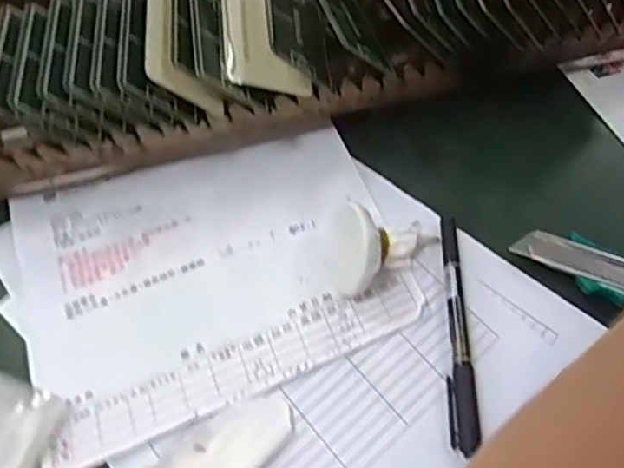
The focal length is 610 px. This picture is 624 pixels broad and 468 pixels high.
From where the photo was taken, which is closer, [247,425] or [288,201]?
[247,425]

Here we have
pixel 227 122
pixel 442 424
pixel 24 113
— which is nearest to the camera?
pixel 442 424

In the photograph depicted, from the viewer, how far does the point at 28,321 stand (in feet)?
1.268

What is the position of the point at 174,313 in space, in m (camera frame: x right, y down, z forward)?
(-0.076, 0.045, 0.374)

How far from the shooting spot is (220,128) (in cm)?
40.0

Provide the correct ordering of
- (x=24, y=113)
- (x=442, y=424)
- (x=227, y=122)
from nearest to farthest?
1. (x=442, y=424)
2. (x=24, y=113)
3. (x=227, y=122)

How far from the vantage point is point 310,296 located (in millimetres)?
366

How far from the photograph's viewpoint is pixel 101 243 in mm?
406

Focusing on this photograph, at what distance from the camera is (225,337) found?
14.23 inches

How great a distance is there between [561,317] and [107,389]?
250 mm

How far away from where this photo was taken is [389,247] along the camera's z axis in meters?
0.356

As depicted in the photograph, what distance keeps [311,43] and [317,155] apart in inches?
2.89

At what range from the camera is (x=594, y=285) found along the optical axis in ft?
1.084

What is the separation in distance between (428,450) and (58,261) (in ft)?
0.808

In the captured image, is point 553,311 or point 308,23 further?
point 308,23

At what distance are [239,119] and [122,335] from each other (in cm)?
14.4

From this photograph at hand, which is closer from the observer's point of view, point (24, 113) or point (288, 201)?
point (24, 113)

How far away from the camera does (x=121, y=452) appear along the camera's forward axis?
33.8cm

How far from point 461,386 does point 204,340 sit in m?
0.144

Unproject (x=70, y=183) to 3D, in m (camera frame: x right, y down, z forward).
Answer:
(-0.153, -0.034, 0.431)

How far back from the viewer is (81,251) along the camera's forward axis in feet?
1.329

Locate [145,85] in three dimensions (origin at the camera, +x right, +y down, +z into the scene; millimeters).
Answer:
(-90, -83, 355)

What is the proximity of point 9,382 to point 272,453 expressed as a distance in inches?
5.83
